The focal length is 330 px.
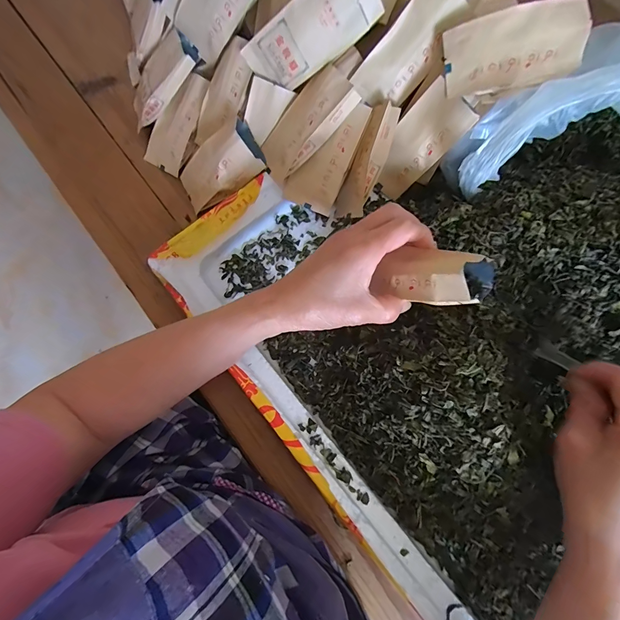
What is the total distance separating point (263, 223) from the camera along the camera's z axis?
35.1cm

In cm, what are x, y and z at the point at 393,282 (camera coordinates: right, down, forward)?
(6.9, -2.3, 27.2)

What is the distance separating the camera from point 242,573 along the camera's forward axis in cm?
19.6

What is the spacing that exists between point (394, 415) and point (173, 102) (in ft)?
1.312

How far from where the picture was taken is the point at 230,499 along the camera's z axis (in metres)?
0.292

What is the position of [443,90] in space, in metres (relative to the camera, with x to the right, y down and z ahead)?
(0.117, -0.193, 0.287)

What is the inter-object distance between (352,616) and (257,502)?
0.367ft

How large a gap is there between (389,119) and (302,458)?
32.4cm

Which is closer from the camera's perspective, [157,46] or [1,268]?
[157,46]

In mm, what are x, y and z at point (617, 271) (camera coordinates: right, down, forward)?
(248, -31, 263)

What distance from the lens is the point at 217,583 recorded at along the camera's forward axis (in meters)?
0.179

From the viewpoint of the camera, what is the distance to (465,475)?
247 mm

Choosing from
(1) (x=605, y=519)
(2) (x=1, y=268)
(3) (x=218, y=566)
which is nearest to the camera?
(3) (x=218, y=566)

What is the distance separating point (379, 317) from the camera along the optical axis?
0.257 metres

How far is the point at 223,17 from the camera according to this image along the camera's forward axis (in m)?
0.315

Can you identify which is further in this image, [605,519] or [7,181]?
[7,181]

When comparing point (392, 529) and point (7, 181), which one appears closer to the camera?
point (392, 529)

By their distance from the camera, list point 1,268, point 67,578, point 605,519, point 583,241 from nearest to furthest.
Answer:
point 67,578, point 605,519, point 583,241, point 1,268

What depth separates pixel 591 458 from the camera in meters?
0.220

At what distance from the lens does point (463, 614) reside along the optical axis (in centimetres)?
27.0

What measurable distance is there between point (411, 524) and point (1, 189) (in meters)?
1.288

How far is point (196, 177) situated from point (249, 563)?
353mm

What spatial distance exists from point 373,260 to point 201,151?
0.767 ft
